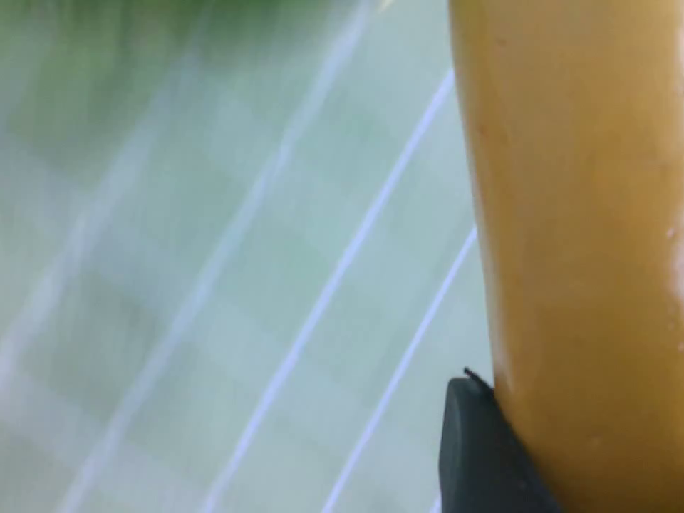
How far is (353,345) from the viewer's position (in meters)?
0.242

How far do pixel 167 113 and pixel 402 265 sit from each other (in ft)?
0.336

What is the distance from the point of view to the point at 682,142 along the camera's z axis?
0.076 metres

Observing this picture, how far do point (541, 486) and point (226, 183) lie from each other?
166 mm

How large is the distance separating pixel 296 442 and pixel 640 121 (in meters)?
0.186

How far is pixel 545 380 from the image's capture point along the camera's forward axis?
0.085 metres

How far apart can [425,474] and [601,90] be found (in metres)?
0.206

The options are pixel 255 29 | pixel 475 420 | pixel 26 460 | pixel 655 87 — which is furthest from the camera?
pixel 255 29

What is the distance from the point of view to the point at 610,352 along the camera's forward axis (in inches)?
3.17

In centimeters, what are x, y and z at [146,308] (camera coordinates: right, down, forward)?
(-6.6, 1.7, 21.5)

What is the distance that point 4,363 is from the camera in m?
0.201

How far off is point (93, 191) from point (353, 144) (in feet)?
0.306

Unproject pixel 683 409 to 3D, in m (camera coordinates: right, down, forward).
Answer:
(0.043, 0.019, 0.082)

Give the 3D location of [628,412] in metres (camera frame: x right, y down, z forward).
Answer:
(0.036, 0.019, 0.082)

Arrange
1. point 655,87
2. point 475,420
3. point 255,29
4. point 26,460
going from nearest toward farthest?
1. point 655,87
2. point 475,420
3. point 26,460
4. point 255,29

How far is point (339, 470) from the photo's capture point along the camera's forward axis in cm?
24.0

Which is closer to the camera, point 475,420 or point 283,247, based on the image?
point 475,420

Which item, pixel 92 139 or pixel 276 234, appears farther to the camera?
pixel 276 234

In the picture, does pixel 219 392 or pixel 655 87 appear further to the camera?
pixel 219 392

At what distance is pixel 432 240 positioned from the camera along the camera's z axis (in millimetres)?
253

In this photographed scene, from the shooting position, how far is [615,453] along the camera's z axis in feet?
0.271

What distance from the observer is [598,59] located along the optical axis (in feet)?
0.243
